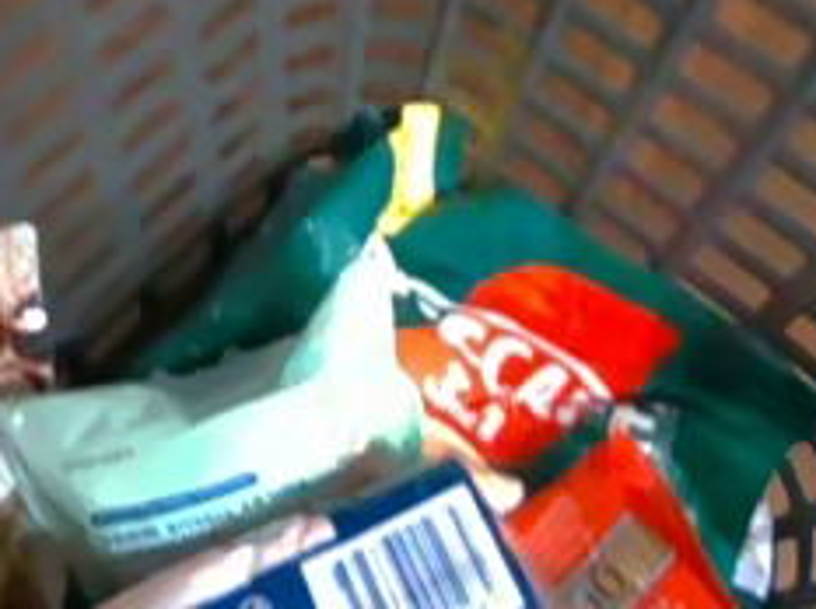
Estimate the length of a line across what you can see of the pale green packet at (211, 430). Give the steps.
Physical size ~ 10.6 cm
Opposite edges: (29, 508), (393, 353)
Size in the image = sqrt((393 - 29)**2 + (508 - 353)**2) = 396 px
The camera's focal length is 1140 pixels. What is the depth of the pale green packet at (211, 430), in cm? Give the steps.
Distance from the camera = focal length * physical size / size in the image = 1140 * 10.6 / 396 = 30.5 cm
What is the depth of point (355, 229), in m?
0.37
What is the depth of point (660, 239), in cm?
35.9
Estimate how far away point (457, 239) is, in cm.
39.8
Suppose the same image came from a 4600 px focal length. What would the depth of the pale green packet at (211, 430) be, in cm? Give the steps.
Distance from the camera = focal length * physical size / size in the image = 4600 * 10.6 / 396 = 123.1 cm
